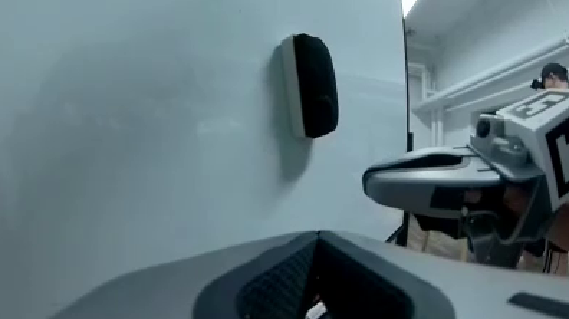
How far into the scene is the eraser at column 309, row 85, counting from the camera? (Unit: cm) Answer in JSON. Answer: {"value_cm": 20.3}
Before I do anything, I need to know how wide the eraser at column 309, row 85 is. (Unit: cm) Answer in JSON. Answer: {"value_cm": 5.0}
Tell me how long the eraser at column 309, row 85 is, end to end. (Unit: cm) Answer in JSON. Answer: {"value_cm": 10.4}
